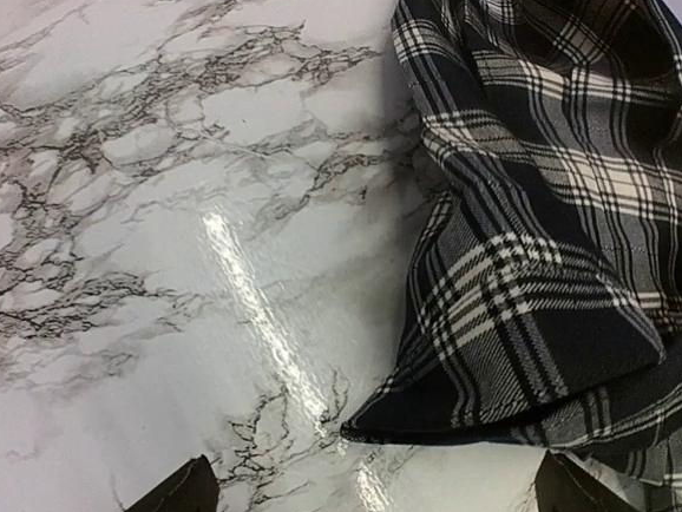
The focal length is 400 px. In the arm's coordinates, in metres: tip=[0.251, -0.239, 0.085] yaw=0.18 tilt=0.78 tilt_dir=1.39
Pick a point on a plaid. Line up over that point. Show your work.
Plaid: pixel (574, 312)
Spot straight below the gripper: (319, 448)
Gap right in the picture ≈ 0.072 m
Gap up in the picture ≈ 0.048 m
Picture right, in the arm's axes = (cos(yaw), sin(yaw)) = (cos(0.18), sin(0.18)) = (0.984, 0.179)
Picture up, in the arm's axes = (-sin(yaw), cos(yaw)) = (-0.179, 0.984)
Move = gap right × picture right + gap up × picture up = 0.072 × (0.984, 0.179) + 0.048 × (-0.179, 0.984) = (0.062, 0.060) m
Target = tip + move = (0.251, -0.239) + (0.062, 0.060) = (0.313, -0.179) m
Distance to move = √(0.062² + 0.060²) = 0.086 m
Lined up before the move (within 0.02 m)? 0.086 ≥ 0.02, so no
